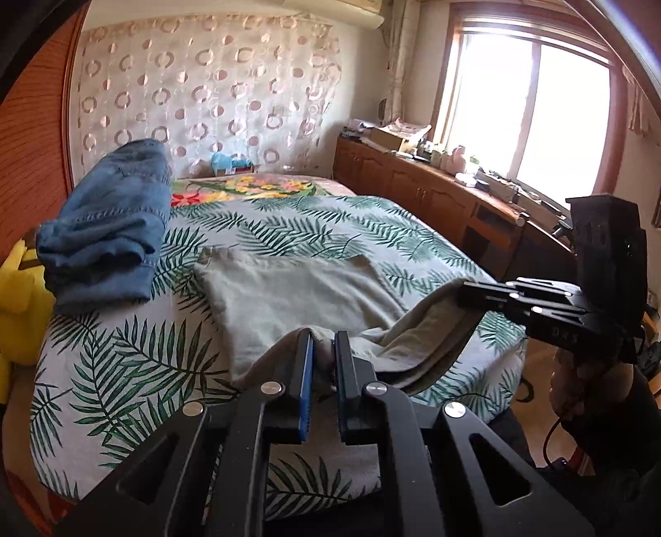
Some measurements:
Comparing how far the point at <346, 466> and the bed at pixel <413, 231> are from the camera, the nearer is the point at <346, 466>.
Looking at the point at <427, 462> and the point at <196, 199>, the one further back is the point at <196, 199>.
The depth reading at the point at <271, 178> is 1420 mm.
